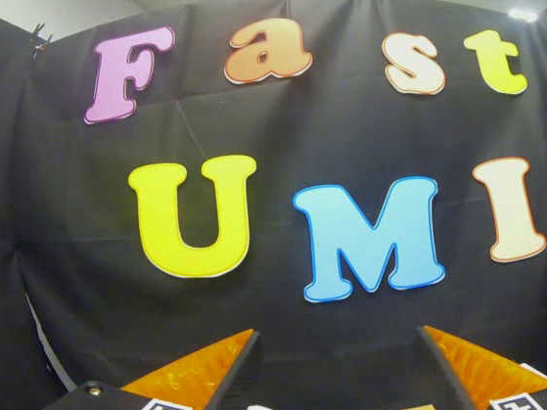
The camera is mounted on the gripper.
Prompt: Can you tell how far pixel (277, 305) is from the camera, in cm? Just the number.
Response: 72.8

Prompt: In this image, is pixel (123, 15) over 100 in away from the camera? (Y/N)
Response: N

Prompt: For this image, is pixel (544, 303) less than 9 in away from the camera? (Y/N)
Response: N

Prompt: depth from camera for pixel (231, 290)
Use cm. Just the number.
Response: 74.7

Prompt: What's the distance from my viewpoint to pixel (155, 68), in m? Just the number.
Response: 0.797

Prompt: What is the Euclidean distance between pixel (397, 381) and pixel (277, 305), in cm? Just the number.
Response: 38.8

